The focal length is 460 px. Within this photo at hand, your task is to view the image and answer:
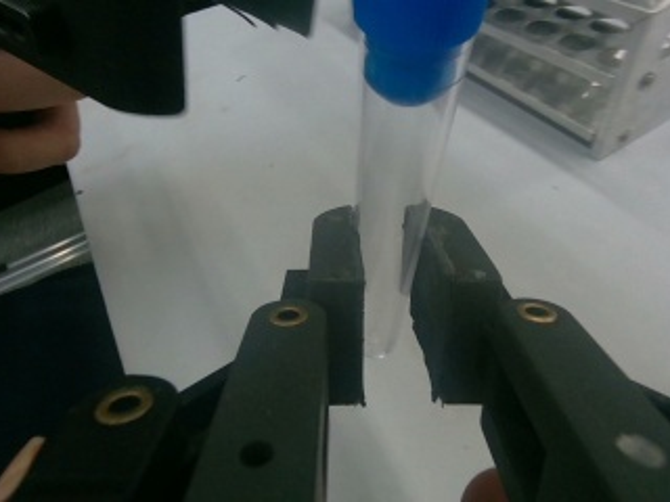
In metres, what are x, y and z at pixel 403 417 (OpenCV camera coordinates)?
(0.024, 0.059, 0.159)

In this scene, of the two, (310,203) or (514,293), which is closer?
(514,293)

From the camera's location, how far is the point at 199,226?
23.9cm

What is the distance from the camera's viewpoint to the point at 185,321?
0.660 ft

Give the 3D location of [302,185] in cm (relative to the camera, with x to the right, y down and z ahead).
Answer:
(-1.7, -3.6, 24.9)

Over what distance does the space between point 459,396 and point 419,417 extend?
0.084 metres

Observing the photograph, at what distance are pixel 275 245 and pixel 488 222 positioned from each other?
0.335ft

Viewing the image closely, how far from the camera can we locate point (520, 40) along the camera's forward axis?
0.235 metres

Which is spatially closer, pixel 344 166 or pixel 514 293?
pixel 514 293

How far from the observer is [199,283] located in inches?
8.43

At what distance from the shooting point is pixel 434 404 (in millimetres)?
160

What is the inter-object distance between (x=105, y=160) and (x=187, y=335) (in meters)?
0.157

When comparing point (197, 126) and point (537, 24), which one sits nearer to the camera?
point (537, 24)

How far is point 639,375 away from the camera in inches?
6.12

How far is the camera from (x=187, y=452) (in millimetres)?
60

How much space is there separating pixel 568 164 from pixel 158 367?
217mm

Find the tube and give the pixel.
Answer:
[400, 178]

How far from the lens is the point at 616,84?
20.0 centimetres
